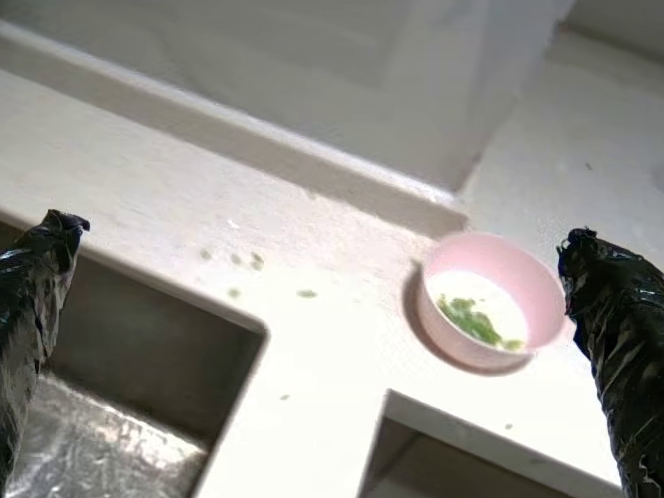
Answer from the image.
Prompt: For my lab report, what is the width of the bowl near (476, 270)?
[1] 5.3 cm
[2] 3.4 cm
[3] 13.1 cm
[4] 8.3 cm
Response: [3]

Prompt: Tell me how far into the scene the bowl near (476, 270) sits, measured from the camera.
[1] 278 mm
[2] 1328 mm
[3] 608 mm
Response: [3]

